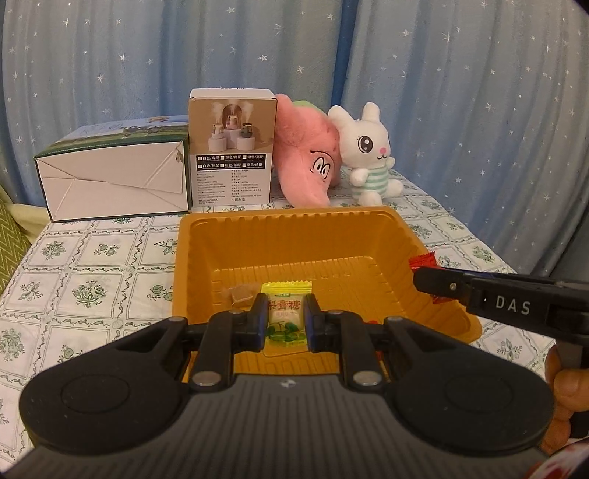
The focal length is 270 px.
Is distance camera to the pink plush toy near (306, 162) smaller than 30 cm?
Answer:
No
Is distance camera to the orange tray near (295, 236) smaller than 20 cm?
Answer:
No
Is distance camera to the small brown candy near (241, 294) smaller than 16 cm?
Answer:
No
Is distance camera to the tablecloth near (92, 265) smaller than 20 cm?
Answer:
No
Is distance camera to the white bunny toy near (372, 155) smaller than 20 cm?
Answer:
No
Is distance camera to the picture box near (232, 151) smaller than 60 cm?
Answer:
Yes
